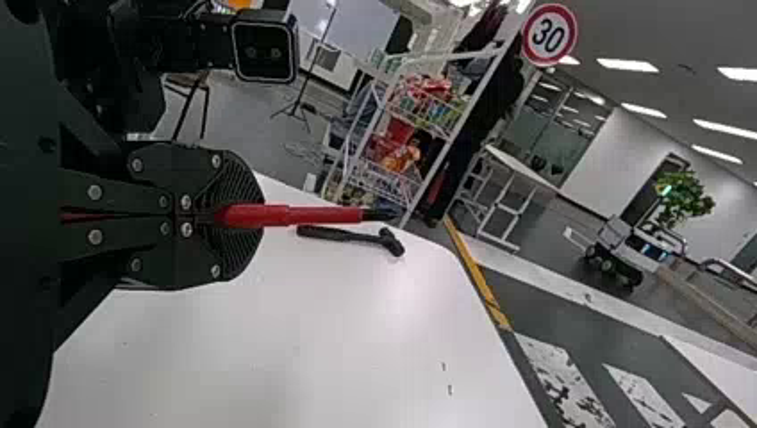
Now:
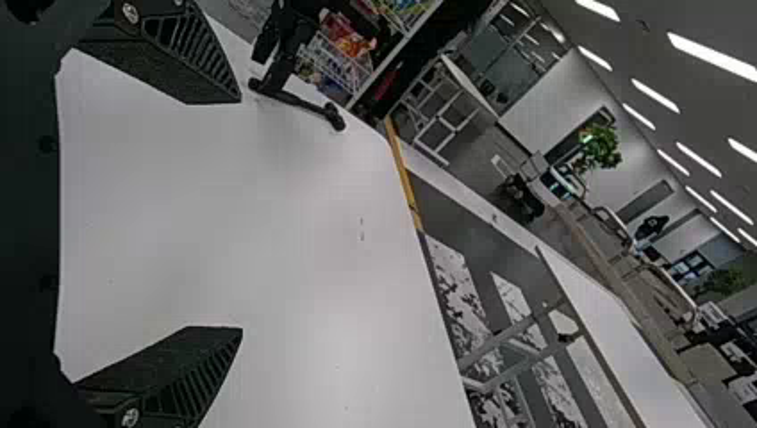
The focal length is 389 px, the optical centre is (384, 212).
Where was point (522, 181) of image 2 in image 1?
[605, 249]
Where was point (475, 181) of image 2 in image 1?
[553, 260]
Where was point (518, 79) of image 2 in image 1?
[568, 148]
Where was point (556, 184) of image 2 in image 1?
[647, 246]
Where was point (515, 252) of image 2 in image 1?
[625, 333]
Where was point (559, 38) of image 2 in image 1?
[598, 101]
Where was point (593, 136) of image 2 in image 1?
[671, 186]
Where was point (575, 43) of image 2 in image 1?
[618, 101]
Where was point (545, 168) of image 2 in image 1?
[628, 231]
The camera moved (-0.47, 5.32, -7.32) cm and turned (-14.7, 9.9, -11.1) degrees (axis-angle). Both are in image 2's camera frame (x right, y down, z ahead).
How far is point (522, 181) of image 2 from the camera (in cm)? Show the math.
In image 1: (605, 249)
Lens distortion: small
Corrected for the turn = (605, 249) rotated by (14.7, -9.9, 11.1) degrees = (522, 183)
Shift in y = 183 - 181 = 2 px, too small to triangulate
Depth: about 534.5 cm
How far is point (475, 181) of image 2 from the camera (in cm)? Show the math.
In image 1: (553, 260)
Lens distortion: small
Corrected for the turn = (553, 260) rotated by (14.7, -9.9, 11.1) degrees = (475, 184)
Shift in y = 184 - 181 = 3 px, too small to triangulate
Depth: about 467.6 cm
